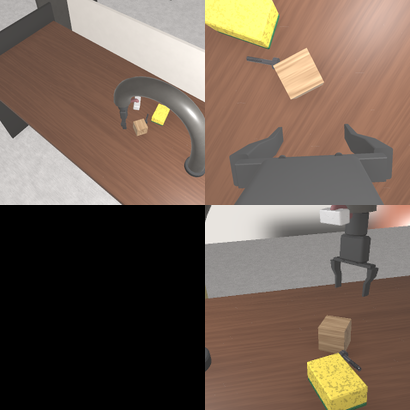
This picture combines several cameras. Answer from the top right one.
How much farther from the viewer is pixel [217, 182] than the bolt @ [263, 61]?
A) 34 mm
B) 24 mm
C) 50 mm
A)
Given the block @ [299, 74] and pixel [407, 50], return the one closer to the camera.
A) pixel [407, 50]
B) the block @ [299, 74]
B)
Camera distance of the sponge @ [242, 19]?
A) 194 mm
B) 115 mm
A)
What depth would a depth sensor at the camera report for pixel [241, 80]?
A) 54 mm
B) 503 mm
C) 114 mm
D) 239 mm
D)
